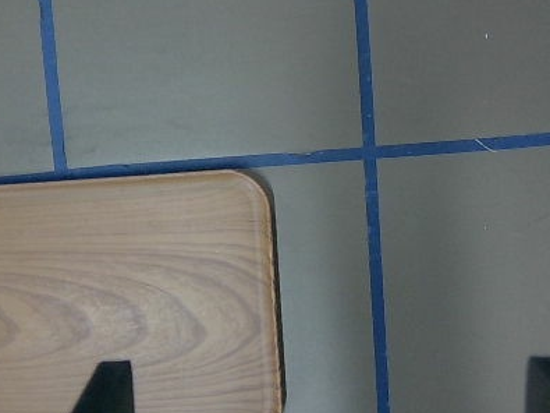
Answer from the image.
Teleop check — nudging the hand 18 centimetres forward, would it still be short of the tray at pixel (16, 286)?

Yep.

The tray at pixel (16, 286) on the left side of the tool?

Yep.

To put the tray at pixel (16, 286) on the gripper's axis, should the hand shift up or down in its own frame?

Down.

